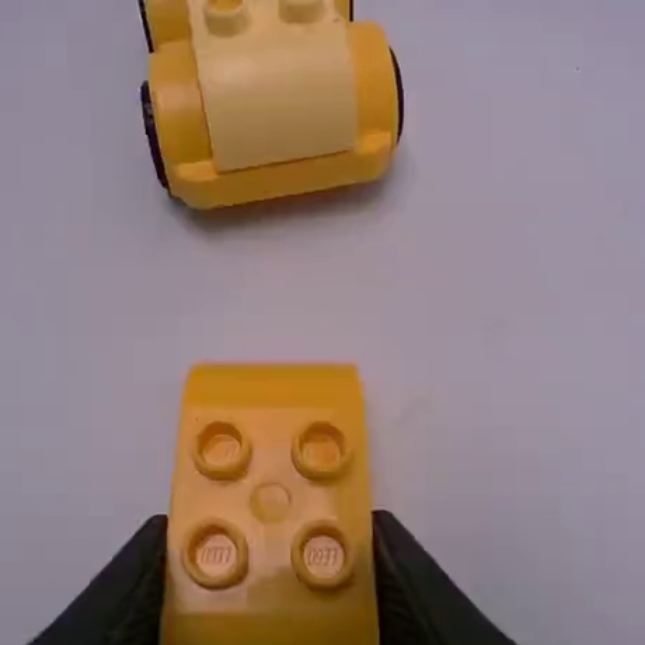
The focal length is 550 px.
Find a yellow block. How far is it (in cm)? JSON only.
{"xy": [271, 585], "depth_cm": 8.2}
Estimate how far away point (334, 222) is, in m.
0.142
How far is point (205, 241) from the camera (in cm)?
14.2
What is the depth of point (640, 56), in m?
0.167
